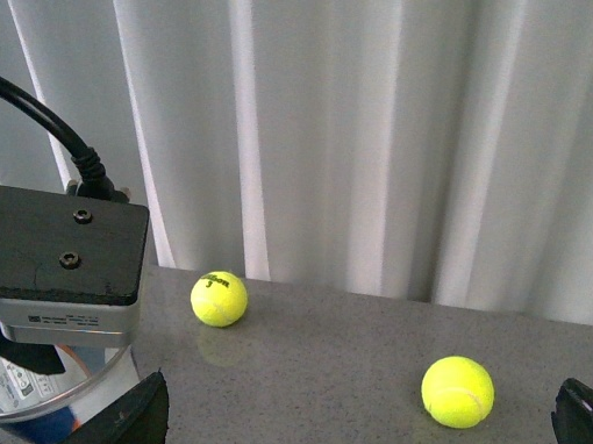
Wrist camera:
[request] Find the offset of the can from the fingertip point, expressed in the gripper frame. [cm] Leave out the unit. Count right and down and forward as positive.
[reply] (-12.6, 7.4, 6.8)
